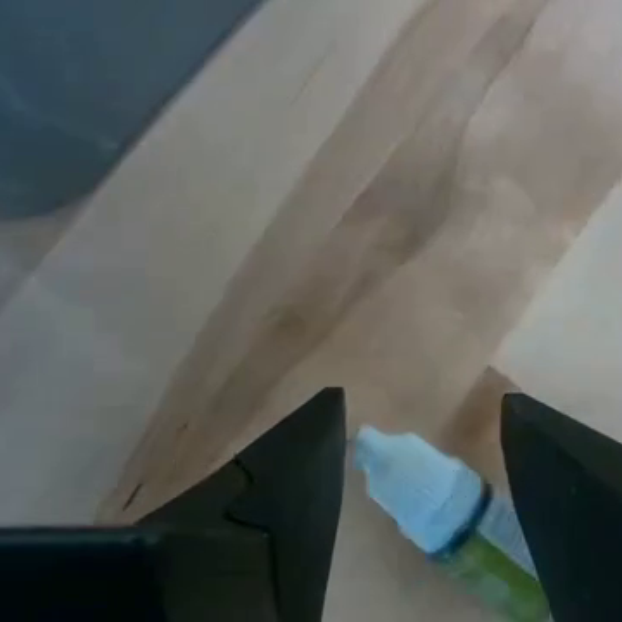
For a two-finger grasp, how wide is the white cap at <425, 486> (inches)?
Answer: 0.6
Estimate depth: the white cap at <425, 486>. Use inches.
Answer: 4.2
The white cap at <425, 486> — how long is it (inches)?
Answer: 1.1
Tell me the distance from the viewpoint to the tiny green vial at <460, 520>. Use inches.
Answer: 4.2
